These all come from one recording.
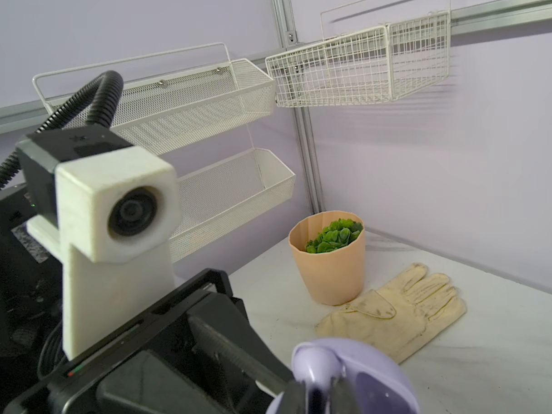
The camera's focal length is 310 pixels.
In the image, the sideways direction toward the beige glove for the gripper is right.
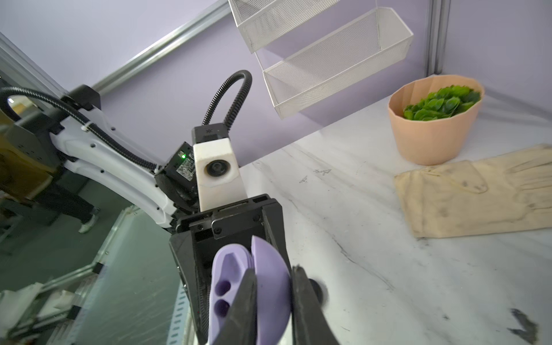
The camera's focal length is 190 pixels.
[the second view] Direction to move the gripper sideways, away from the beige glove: left.
